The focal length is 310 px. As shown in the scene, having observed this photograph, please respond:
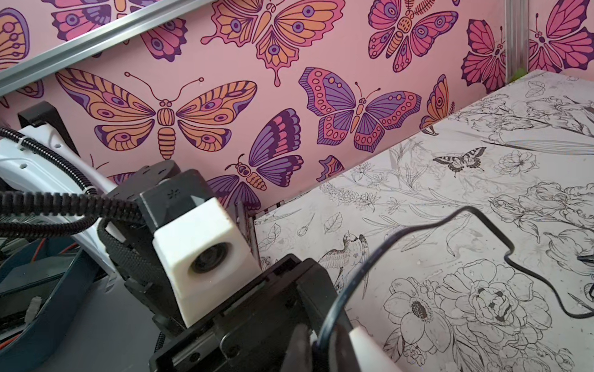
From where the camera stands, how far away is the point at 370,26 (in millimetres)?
599

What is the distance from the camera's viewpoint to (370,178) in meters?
0.60

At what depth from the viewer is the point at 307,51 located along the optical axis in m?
0.60

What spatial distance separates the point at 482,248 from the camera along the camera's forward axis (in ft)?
1.30

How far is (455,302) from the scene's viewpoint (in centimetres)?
36.1

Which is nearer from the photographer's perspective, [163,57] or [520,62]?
[163,57]

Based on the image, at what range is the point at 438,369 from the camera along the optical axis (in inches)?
12.63

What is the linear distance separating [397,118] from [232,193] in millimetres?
414

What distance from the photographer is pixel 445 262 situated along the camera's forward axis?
0.40 metres

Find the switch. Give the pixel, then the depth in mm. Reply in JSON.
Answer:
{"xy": [375, 370], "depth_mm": 111}

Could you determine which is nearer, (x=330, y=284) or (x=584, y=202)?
(x=330, y=284)

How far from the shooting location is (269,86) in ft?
2.01

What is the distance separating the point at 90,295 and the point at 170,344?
58.8cm

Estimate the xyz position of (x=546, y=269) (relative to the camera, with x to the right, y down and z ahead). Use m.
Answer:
(0.292, 0.090, 0.345)

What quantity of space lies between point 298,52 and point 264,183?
0.28 m

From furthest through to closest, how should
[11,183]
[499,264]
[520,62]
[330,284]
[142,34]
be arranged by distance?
[520,62]
[142,34]
[499,264]
[11,183]
[330,284]

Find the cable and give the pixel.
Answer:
[468, 210]

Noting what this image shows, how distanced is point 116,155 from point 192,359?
1.768 feet

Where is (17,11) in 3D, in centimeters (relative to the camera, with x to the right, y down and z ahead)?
(-42.7, -25.4, 49.1)
